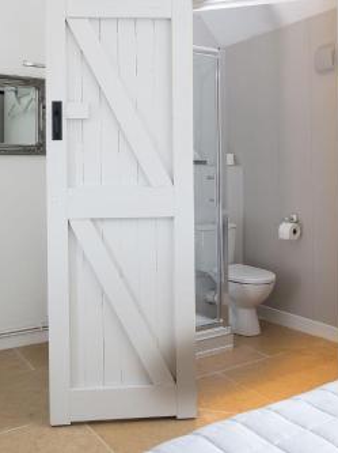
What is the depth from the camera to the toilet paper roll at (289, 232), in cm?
359.0
